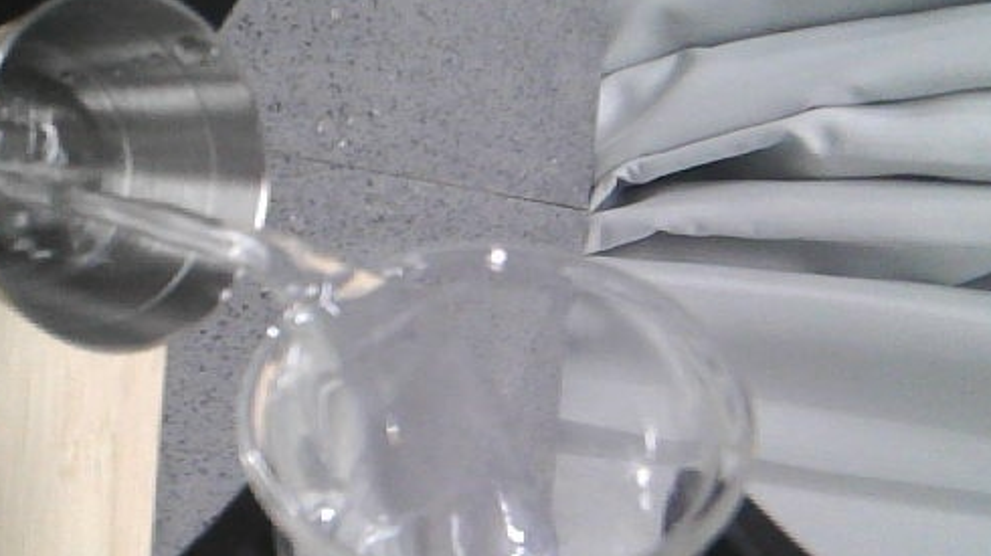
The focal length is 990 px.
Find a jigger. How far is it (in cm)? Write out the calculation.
Position in the image: (108, 91)
Edge pixels: (4, 26), (198, 317)
Apparent size = √((198 − 4)² + (317 − 26)²) = 350 px
True size ≈ 4.3 cm
Depth = focal length × true size / apparent size = 990 × 4.3 / 350 = 12.2 cm
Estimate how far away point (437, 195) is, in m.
0.474
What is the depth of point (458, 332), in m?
0.120
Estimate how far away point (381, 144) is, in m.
0.433
